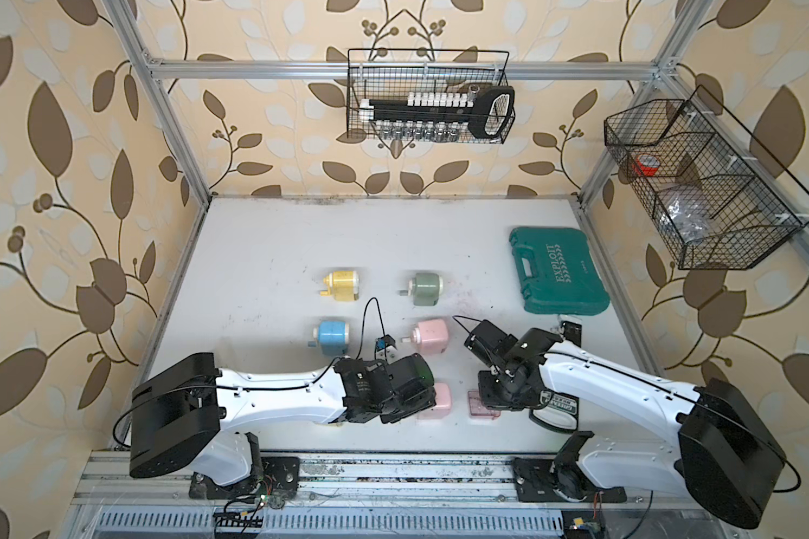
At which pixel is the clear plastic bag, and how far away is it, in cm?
(678, 215), 71.4 cm
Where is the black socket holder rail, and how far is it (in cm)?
(488, 109), 84.4 cm
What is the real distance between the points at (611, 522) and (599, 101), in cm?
91.6
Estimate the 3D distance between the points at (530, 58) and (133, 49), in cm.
89.5
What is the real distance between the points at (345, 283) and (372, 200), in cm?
36.8
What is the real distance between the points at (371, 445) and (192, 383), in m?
0.479
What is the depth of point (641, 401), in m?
0.474
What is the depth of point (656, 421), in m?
0.461
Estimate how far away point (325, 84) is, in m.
0.973
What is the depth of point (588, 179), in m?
1.198
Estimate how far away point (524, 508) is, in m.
0.729
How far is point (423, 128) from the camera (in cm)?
88.6
